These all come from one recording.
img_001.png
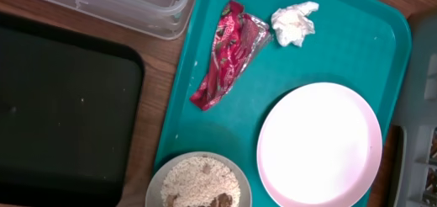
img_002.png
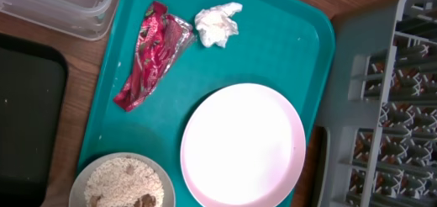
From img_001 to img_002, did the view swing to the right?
yes
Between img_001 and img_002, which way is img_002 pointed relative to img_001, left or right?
right
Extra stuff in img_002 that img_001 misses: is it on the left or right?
right
